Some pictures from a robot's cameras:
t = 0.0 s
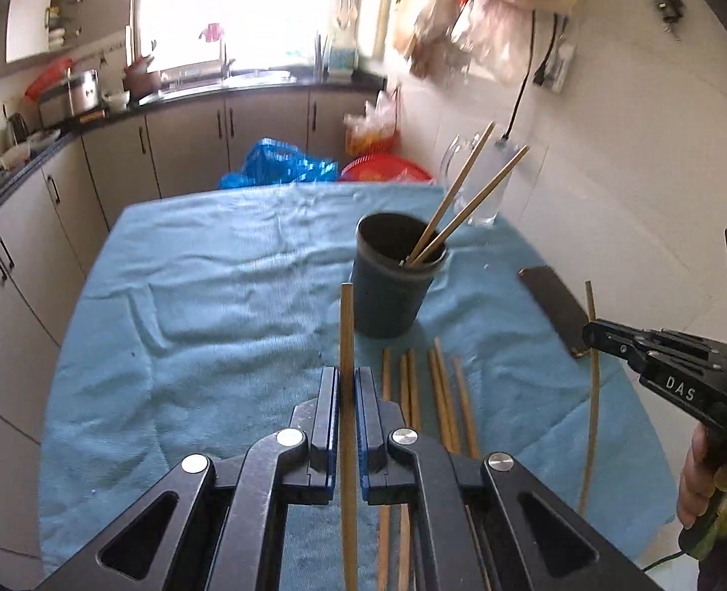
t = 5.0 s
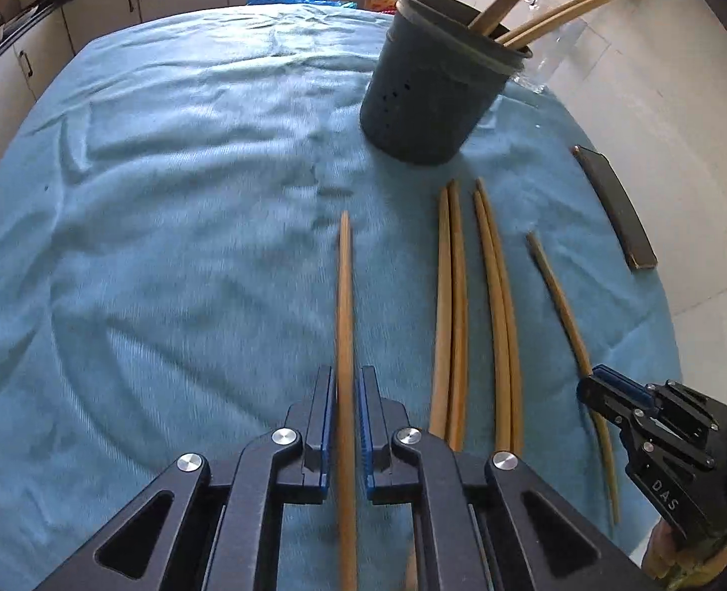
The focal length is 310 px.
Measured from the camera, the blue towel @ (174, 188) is 0.140 m away.
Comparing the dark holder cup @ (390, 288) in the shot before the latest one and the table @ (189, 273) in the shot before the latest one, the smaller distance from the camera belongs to the dark holder cup.
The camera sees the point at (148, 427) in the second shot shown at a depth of 0.099 m.
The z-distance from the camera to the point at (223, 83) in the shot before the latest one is 1.081 m.
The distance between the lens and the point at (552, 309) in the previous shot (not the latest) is 0.373 m.
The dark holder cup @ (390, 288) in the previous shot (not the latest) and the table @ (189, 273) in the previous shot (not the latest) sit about 0.245 m from each other.
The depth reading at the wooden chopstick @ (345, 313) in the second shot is 0.137 m.
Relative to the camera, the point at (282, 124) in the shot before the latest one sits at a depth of 1.171 m.
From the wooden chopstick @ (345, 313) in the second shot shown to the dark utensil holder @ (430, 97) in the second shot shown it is 0.123 m.
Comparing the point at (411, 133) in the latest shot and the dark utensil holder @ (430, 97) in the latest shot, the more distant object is the point at (411, 133) in the latest shot.
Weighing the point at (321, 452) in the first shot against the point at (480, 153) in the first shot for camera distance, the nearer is the point at (321, 452) in the first shot.
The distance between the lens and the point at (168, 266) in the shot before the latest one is 0.335 m.
